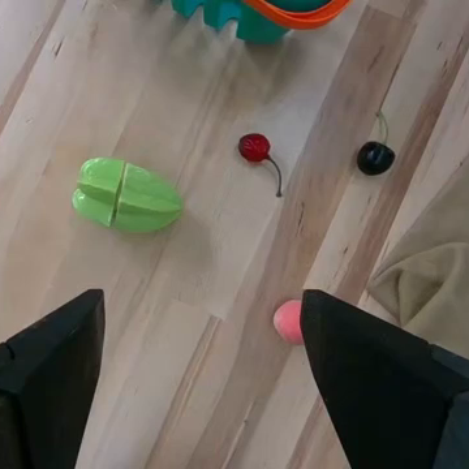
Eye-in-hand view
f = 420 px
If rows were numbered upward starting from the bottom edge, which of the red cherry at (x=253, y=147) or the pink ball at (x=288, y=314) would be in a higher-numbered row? the red cherry
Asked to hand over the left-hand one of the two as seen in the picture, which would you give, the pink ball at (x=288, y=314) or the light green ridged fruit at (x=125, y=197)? the light green ridged fruit
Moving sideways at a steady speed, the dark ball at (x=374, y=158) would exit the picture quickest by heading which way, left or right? right
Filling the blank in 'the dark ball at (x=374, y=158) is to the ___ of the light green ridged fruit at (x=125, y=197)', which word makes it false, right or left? left
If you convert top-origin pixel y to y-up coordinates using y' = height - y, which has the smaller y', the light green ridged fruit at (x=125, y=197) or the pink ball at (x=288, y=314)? the pink ball
